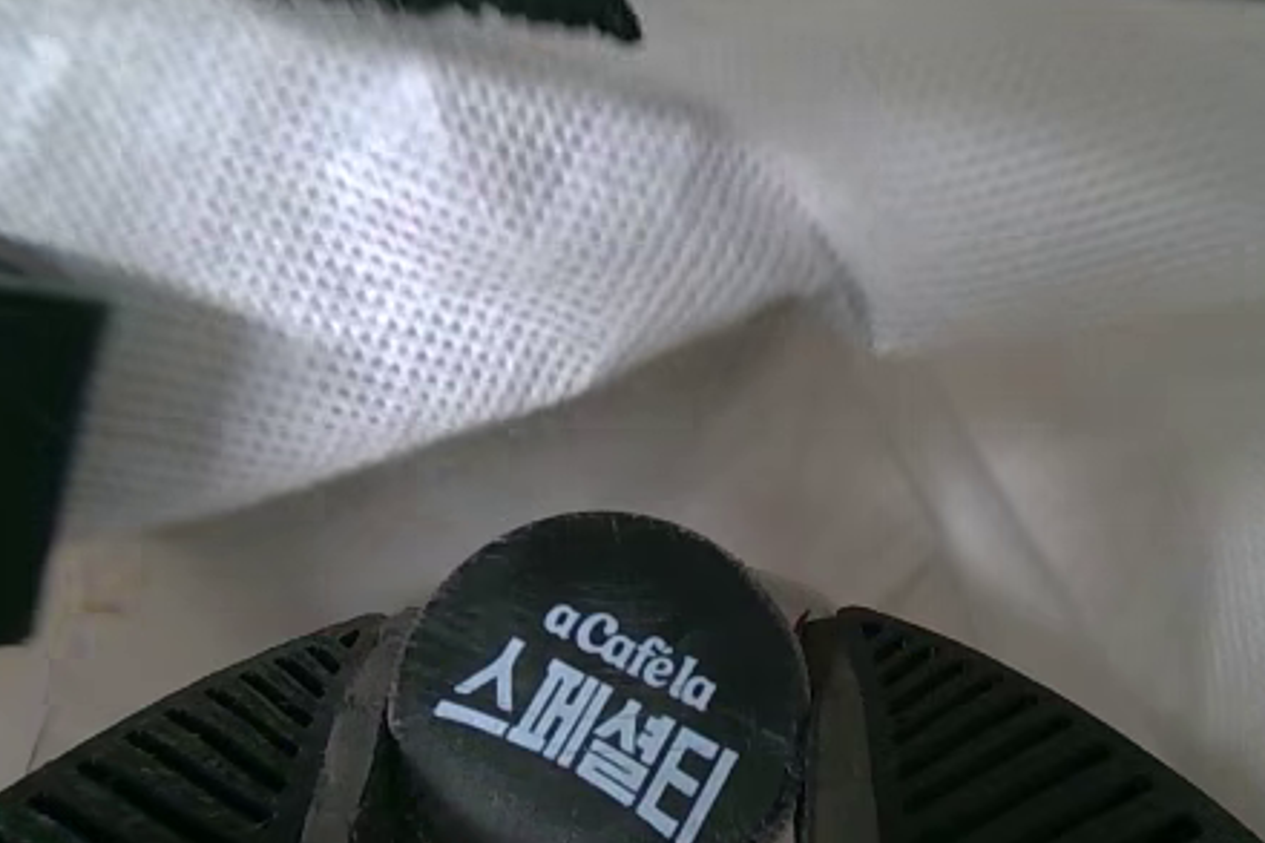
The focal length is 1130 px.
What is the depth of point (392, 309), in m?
0.085
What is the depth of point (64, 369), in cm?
6.8
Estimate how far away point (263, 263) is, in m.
0.080
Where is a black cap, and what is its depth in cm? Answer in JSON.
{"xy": [599, 703], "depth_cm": 9.8}
